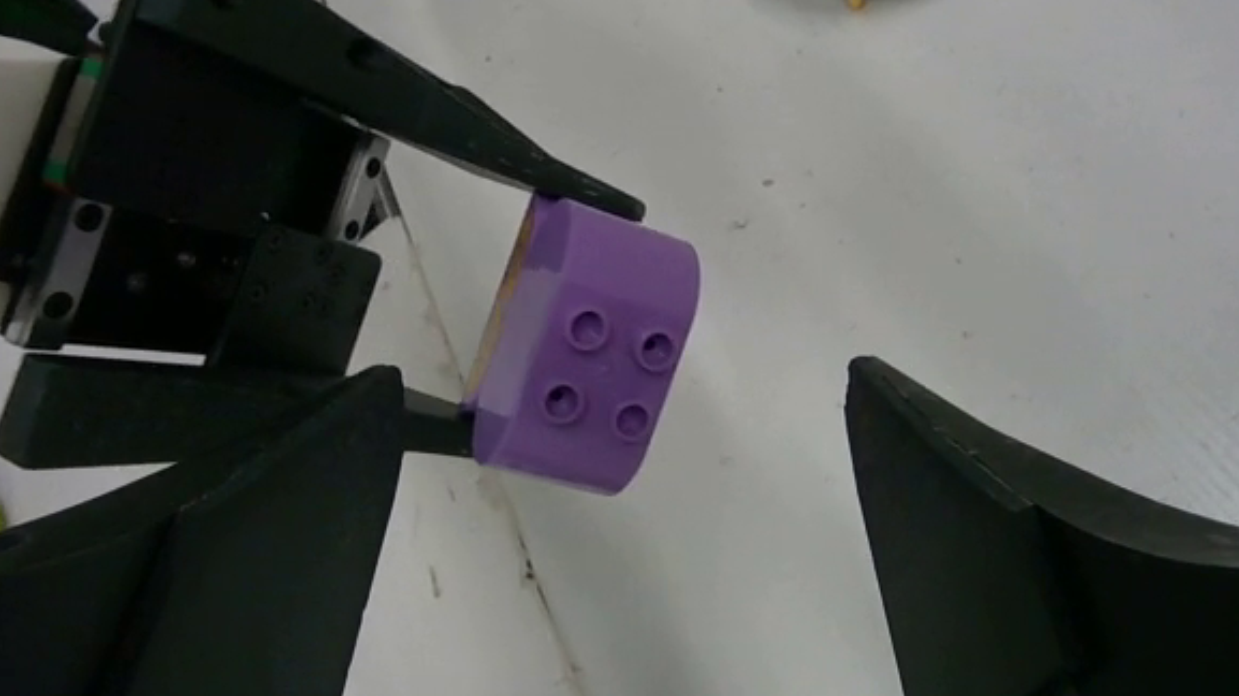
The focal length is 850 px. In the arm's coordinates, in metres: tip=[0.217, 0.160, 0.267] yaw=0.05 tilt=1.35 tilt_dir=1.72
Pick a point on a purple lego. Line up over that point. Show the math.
Purple lego: pixel (595, 301)
Where the gripper would land: (900, 551)
Gap right in the picture ~ -0.015 m
Gap up in the picture ~ 0.024 m
Picture right, in the arm's axes = (cos(yaw), sin(yaw)) = (cos(0.05), sin(0.05)) = (0.999, 0.050)
Picture up, in the arm's axes = (-sin(yaw), cos(yaw)) = (-0.050, 0.999)
Move = gap right * picture right + gap up * picture up = -0.015 * (0.999, 0.050) + 0.024 * (-0.050, 0.999) = (-0.016, 0.023) m
Target = tip + move = (0.217, 0.160) + (-0.016, 0.023) = (0.201, 0.183) m
Distance to move = sqrt((-0.016)**2 + 0.023**2) = 0.028 m
Lined up before moving (within 0.02 m)? 0.028 >= 0.02, so no
